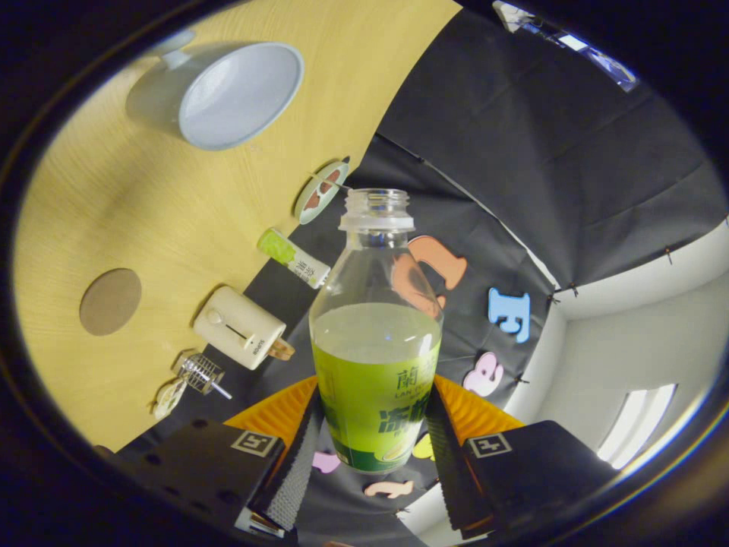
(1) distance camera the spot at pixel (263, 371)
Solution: 64.6 centimeters.
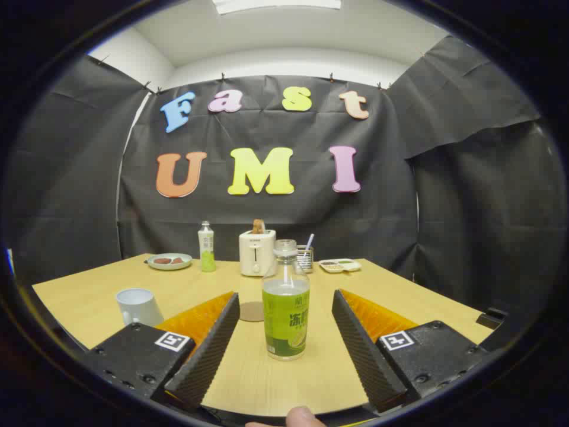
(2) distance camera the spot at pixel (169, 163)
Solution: 90.1 centimeters.
